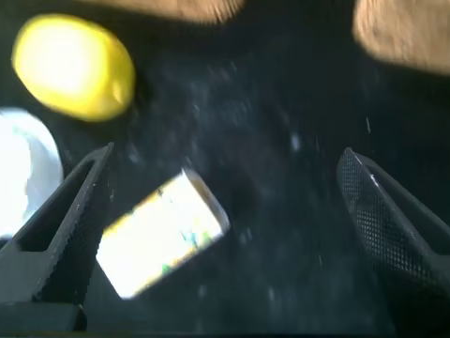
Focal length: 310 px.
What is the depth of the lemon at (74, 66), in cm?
20.6
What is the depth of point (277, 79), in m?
0.21
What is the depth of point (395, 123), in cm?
19.6
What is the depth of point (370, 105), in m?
0.20
